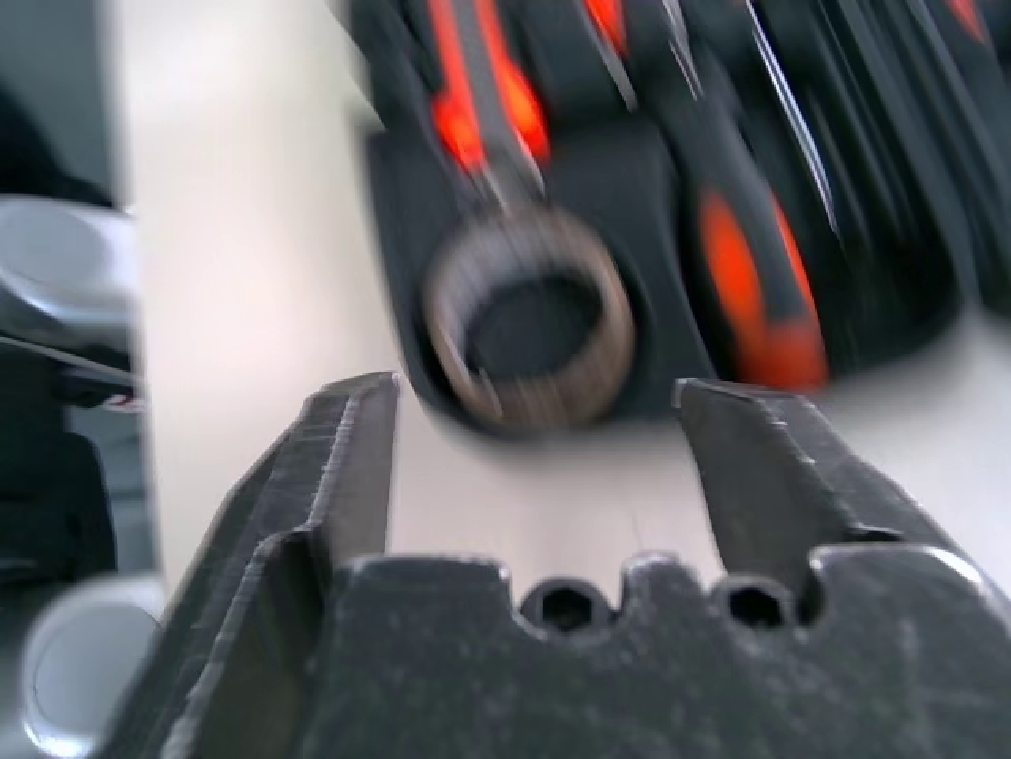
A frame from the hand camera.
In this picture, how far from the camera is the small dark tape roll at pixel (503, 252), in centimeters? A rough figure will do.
17 cm.
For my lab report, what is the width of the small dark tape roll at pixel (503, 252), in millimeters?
50 mm.
